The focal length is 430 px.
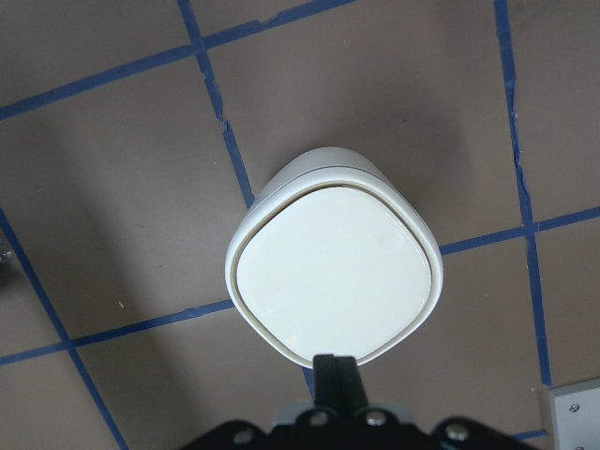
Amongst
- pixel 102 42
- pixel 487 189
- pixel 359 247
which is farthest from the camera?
pixel 487 189

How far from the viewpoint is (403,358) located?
1.497ft

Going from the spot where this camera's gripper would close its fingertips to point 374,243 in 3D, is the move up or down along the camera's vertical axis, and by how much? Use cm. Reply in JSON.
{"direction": "up", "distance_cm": 4.7}

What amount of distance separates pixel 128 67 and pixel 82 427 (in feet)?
1.343

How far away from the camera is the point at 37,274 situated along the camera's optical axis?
43.5 cm

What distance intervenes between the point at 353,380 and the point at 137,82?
12.96 inches

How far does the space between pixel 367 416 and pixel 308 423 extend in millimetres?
15

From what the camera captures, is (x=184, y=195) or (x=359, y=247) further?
(x=184, y=195)

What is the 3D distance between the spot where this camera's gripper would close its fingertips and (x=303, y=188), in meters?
0.126

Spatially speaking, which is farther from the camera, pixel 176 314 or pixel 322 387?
pixel 176 314

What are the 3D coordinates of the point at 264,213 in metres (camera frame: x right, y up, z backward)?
(-0.025, 0.005, -0.263)

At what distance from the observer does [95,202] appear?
1.336 ft

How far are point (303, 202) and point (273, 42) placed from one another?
0.171m

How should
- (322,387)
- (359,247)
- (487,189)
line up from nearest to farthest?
(322,387) < (359,247) < (487,189)

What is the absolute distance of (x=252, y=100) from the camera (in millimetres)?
373

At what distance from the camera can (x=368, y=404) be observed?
0.408ft

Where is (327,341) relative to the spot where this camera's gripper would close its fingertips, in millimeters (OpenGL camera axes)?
(4, -21, -132)

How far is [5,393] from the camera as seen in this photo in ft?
1.602

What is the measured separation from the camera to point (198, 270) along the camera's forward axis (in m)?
0.429

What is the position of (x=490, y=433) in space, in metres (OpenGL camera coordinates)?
(0.045, -0.051, -0.105)

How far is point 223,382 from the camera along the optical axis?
47.3 cm

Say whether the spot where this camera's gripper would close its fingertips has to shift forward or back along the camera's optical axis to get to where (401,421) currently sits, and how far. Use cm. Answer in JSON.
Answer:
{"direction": "back", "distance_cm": 3.9}

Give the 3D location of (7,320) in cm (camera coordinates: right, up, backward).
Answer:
(-31.5, -10.4, -45.5)

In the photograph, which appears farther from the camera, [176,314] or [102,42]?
[176,314]

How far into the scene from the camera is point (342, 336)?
290 millimetres

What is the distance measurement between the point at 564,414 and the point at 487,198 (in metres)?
0.267

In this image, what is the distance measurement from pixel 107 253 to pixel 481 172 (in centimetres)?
36.2
